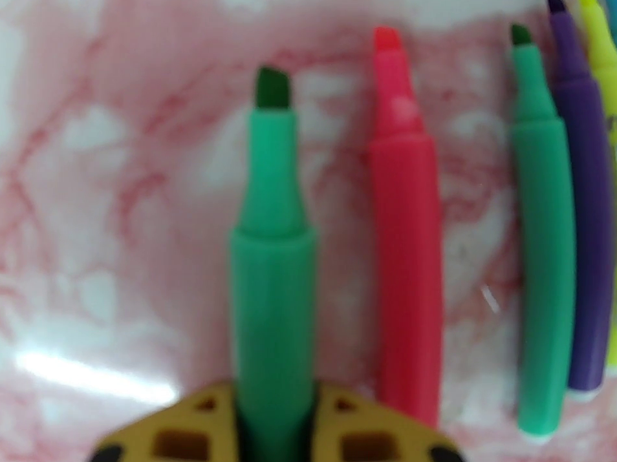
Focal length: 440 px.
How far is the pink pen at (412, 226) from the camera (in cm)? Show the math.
Physical size ≈ 1.5 cm
Endpoints: (374, 228), (441, 226)
Size in pixels = √((441 - 374)² + (228 - 226)²) = 67 px
Distance from the camera = focal length × physical size / size in pixels = 440 × 1.5 / 67 = 9.9 cm
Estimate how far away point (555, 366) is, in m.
0.092
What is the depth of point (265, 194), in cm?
6.7
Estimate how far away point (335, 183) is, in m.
0.101
